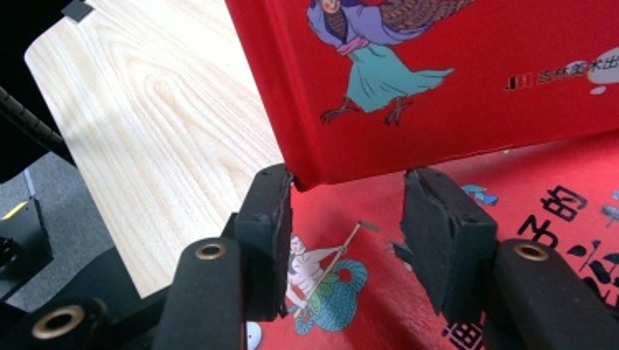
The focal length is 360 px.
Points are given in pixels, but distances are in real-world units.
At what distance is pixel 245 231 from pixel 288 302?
0.141 feet

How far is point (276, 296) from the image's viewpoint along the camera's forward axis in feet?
0.259

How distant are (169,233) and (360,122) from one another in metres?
0.121

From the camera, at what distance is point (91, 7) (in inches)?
13.42

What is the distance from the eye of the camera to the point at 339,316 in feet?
0.332

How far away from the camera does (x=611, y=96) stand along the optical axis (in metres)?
0.085

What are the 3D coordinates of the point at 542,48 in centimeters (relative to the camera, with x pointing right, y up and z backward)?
(5.3, 2.9, -8.0)

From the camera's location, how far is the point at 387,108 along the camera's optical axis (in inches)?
3.51

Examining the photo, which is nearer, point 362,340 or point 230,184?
point 362,340

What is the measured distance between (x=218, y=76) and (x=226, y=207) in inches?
3.67

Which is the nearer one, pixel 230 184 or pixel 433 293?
pixel 433 293

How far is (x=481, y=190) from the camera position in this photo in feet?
0.297

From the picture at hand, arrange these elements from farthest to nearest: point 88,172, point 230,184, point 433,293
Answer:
point 88,172 > point 230,184 > point 433,293

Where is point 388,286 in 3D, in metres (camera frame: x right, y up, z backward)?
(0.021, -0.029, -0.093)

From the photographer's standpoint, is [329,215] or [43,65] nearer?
[329,215]

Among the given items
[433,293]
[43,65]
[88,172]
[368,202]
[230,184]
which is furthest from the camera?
[43,65]

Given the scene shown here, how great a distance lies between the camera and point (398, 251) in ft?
0.295

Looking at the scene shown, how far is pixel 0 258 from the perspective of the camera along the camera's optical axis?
3.542ft

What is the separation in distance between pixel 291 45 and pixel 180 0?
254 millimetres

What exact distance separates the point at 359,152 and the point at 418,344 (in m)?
0.051

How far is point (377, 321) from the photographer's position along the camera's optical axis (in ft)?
0.318

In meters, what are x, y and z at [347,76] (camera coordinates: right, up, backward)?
(0.009, 0.024, -0.086)

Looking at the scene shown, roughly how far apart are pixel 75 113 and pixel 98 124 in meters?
0.033
